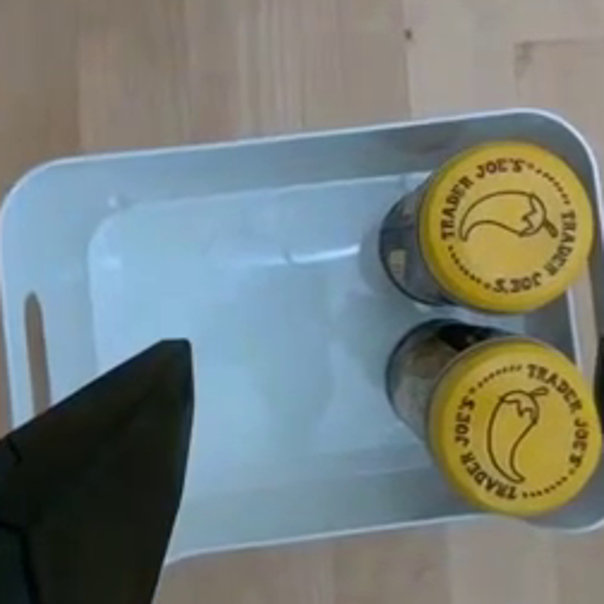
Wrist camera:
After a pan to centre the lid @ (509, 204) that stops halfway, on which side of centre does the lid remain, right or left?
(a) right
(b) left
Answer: (a) right
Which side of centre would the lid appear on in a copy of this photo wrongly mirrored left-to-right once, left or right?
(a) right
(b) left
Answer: (b) left
